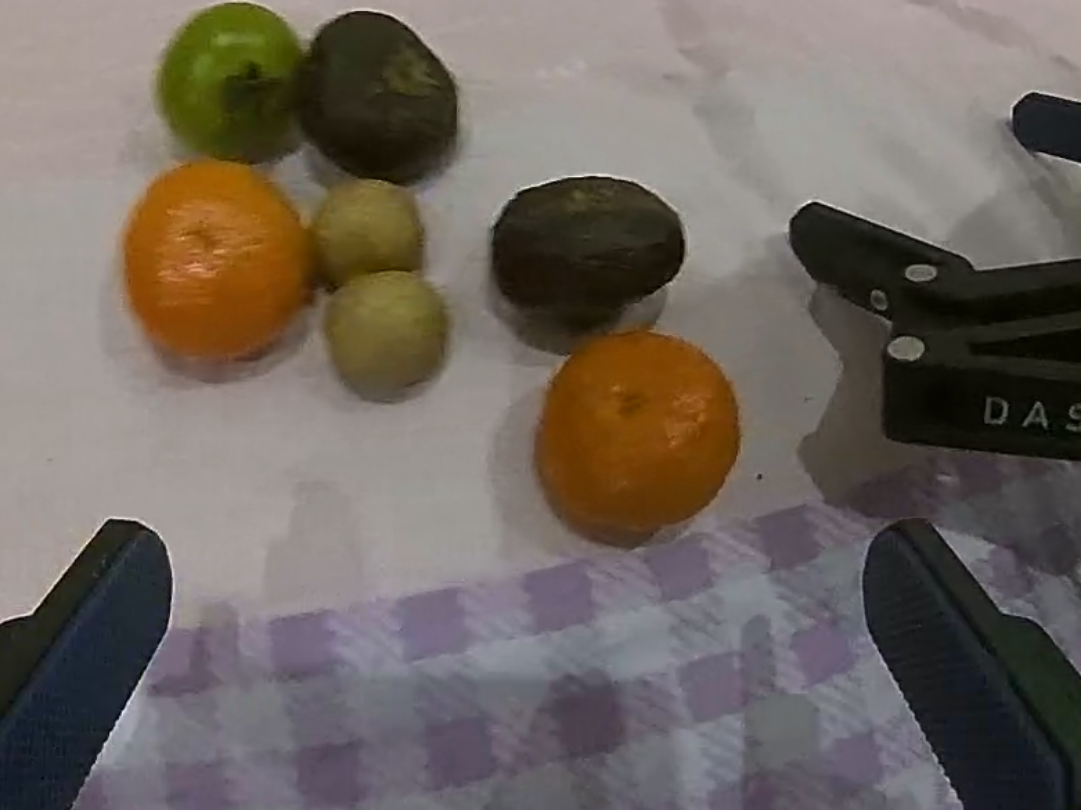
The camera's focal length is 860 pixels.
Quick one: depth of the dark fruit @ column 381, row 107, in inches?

7 in

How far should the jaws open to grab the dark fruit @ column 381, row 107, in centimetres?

4 cm

